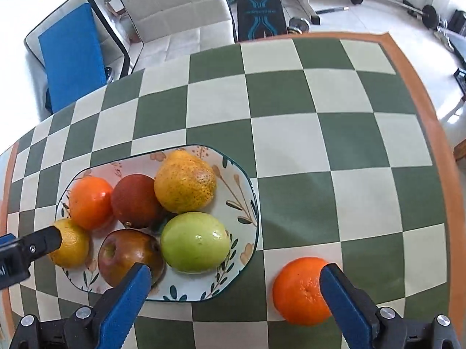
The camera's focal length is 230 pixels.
Hey, which is nearer the camera, the green fruit located at <194, 239> or the floral plate? Tell me briefly. Answer: The green fruit, I think.
Give me the width of the green fruit located at <194, 239>, please. Give it in centimeters. Answer in a sentence. Answer: My estimate is 5.9 cm.
The floral plate located at <235, 206> to the green fruit located at <194, 239>, how far? Give it in centimeters. Tell me briefly. Answer: Roughly 5.8 cm.
